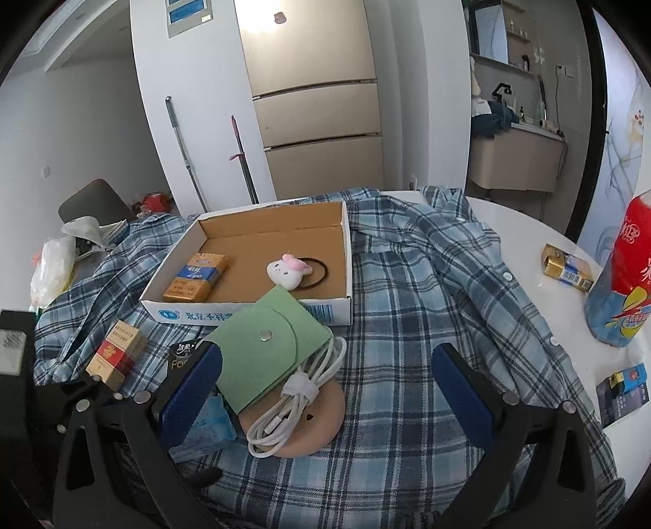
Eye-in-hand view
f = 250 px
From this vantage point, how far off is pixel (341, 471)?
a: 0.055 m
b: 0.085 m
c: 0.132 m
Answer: c: 0.132 m
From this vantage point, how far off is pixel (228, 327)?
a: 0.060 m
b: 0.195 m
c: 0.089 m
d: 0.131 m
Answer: b: 0.195 m
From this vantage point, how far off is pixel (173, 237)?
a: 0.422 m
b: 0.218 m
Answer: a: 0.422 m
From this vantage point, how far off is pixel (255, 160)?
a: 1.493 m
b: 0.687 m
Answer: a: 1.493 m
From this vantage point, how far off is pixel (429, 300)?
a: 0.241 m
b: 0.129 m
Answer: a: 0.241 m
